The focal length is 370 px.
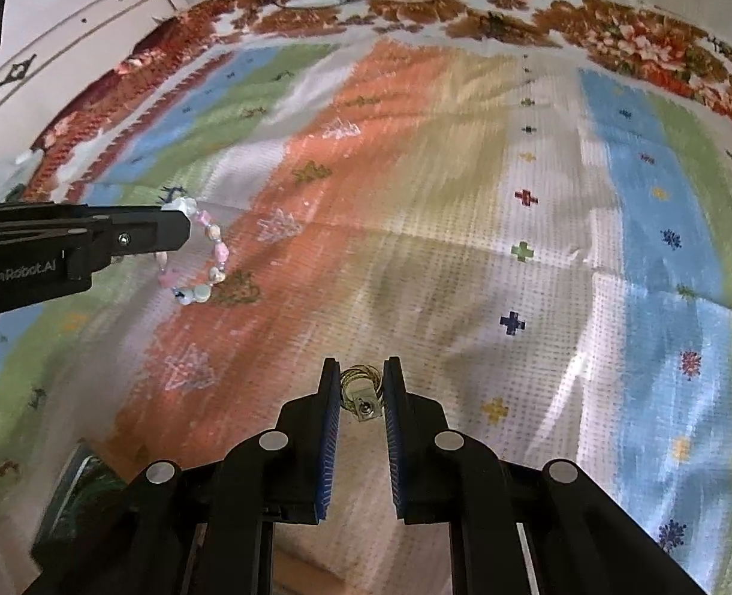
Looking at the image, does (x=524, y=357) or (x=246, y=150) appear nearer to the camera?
(x=524, y=357)

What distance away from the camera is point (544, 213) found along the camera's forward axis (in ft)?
0.848

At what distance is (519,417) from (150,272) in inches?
11.71

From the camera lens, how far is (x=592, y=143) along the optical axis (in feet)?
0.991

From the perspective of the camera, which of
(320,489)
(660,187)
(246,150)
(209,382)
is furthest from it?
(246,150)

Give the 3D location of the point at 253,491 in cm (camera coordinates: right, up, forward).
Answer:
(-2.2, -3.8, 6.3)

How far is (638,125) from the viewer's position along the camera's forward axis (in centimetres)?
32.6

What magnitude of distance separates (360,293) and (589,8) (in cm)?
78.7

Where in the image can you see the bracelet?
(206,257)

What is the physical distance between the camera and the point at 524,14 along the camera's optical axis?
1.652 ft

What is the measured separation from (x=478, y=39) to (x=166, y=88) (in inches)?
21.97

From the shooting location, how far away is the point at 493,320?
22.0 cm

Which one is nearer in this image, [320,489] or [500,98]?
[320,489]

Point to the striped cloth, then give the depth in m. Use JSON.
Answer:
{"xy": [488, 227], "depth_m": 0.258}

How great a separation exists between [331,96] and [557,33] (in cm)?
45.6

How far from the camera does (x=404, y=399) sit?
9.9 centimetres

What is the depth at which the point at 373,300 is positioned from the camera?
9.45 inches

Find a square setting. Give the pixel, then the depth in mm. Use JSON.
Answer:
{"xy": [362, 402], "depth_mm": 121}

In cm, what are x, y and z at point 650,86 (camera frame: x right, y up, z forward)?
(45.3, 33.0, 38.0)

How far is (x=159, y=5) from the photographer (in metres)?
0.735
